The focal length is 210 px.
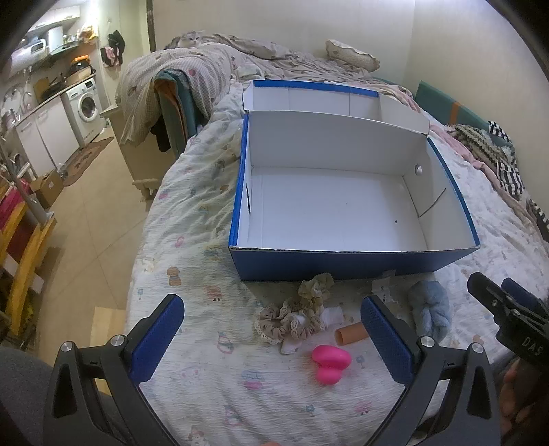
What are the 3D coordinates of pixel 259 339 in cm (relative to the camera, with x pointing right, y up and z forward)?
(-1.5, -12.6, 23.0)

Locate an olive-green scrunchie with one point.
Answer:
[316,286]

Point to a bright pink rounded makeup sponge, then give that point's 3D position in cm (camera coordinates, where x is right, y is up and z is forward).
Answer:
[330,363], at (6.1, -13.6, 18.6)

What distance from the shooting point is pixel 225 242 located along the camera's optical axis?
0.304 m

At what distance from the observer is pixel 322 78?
1051 mm

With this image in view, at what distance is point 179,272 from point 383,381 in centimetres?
30.7

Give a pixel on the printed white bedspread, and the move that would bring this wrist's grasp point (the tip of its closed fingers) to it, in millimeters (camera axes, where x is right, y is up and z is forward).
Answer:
(192, 220), offset (-133, 57, 206)

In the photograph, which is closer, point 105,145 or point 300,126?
point 300,126

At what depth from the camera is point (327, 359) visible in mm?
186

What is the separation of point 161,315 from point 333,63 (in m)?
1.738

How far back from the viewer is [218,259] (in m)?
0.285

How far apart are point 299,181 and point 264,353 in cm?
28.5

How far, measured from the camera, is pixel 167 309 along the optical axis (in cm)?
8.8

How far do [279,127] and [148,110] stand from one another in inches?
18.00

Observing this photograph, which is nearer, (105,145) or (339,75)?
(339,75)

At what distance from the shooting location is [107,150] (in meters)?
1.510

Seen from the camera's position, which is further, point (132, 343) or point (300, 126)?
point (300, 126)

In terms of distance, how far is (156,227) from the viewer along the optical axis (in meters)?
0.330

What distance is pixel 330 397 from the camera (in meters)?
0.183

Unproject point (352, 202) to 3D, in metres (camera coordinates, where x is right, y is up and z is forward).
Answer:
(0.141, 0.055, 0.352)

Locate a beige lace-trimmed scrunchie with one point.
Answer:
[288,321]
